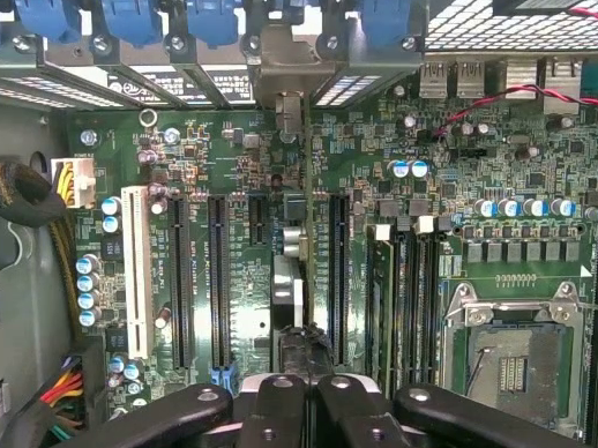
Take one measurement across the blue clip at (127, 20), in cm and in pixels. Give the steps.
Actual span ~ 1.3 cm
Edges: (106, 23), (161, 16)
Apparent span = sqrt((161 - 106)**2 + (23 - 16)**2) = 55 px
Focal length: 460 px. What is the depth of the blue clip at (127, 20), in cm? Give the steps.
Depth = focal length * actual span / apparent span = 460 * 1.3 / 55 = 10.9 cm
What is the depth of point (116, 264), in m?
0.23
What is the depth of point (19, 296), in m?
0.20
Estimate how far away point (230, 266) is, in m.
0.23
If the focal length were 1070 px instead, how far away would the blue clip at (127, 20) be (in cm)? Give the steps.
Depth = focal length * actual span / apparent span = 1070 * 1.3 / 55 = 25.3 cm
